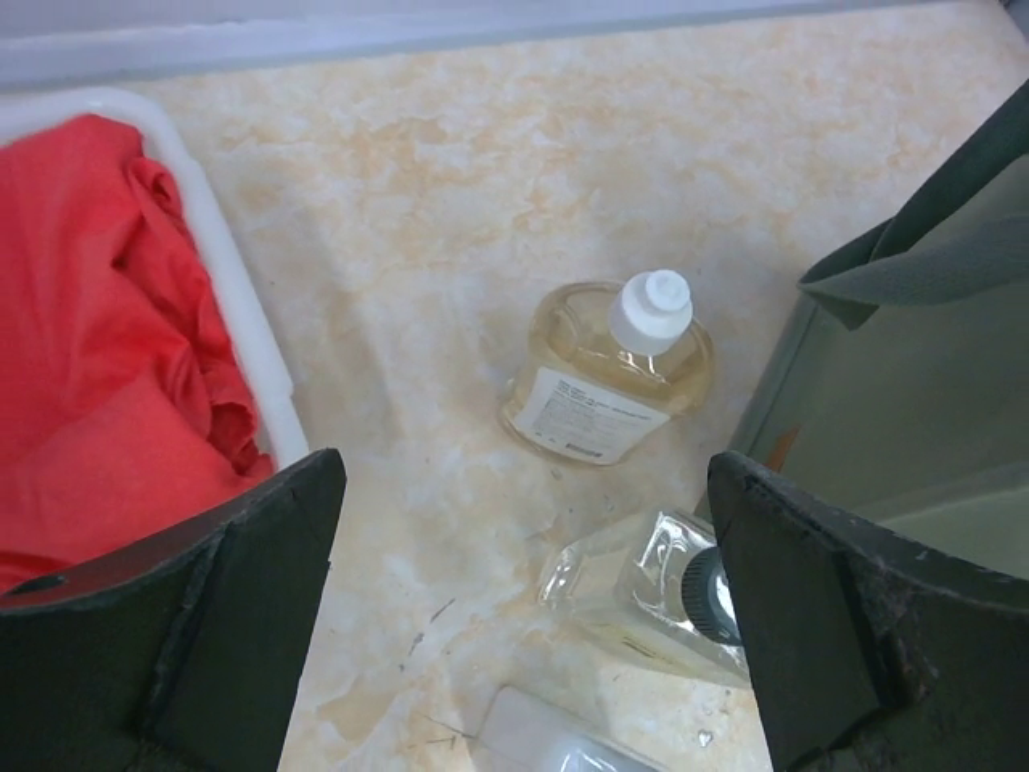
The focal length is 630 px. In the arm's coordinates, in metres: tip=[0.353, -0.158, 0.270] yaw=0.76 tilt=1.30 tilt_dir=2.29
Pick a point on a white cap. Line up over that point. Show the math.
White cap: at (651, 312)
Spot straight below the gripper: (469, 589)
Gap right in the image ≈ 0.057 m
Gap up in the image ≈ 0.084 m
Image right, in the arm's axes = (cos(yaw), sin(yaw)) = (cos(0.76), sin(0.76)) = (0.725, 0.689)
Image up, in the arm's axes = (-sin(yaw), cos(yaw)) = (-0.689, 0.725)
Move = gap right · image right + gap up · image up = 0.057 · (0.725, 0.689) + 0.084 · (-0.689, 0.725) = (-0.017, 0.100) m
Goal = tip + move = (0.353, -0.158) + (-0.017, 0.100) = (0.336, -0.058) m
Length of the move = √((-0.017)² + 0.100²) = 0.101 m
Lined up before moving (within 0.02 m)? 0.101 ≥ 0.02, so no
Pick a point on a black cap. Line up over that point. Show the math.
Black cap: at (703, 597)
Spot straight below the gripper: (469, 589)
Gap right in the image ≈ 0.071 m
Gap up in the image ≈ -0.021 m
Image right, in the arm's axes = (cos(yaw), sin(yaw)) = (cos(0.76), sin(0.76)) = (0.725, 0.689)
Image up, in the arm's axes = (-sin(yaw), cos(yaw)) = (-0.689, 0.725)
Move = gap right · image right + gap up · image up = 0.071 · (0.725, 0.689) + (-0.021) · (-0.689, 0.725) = (0.066, 0.034) m
Goal = tip + move = (0.353, -0.158) + (0.066, 0.034) = (0.419, -0.124) m
Length of the move = √(0.066² + 0.034²) = 0.074 m
Lined up before moving (within 0.02 m)? 0.074 ≥ 0.02, so no
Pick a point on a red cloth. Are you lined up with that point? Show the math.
Red cloth: at (97, 388)
Spot straight below the gripper: (469, 589)
Gap right in the image ≈ -0.183 m
Gap up in the image ≈ 0.075 m
Image right, in the arm's axes = (cos(yaw), sin(yaw)) = (cos(0.76), sin(0.76)) = (0.725, 0.689)
Image up, in the arm's axes = (-sin(yaw), cos(yaw)) = (-0.689, 0.725)
Move = gap right · image right + gap up · image up = -0.183 · (0.725, 0.689) + 0.075 · (-0.689, 0.725) = (-0.184, -0.072) m
Goal = tip + move = (0.353, -0.158) + (-0.184, -0.072) = (0.169, -0.230) m
Length of the move = √((-0.184)² + (-0.072)²) = 0.198 m
Lined up (within 0.02 m)? 0.198 ≥ 0.02, so no
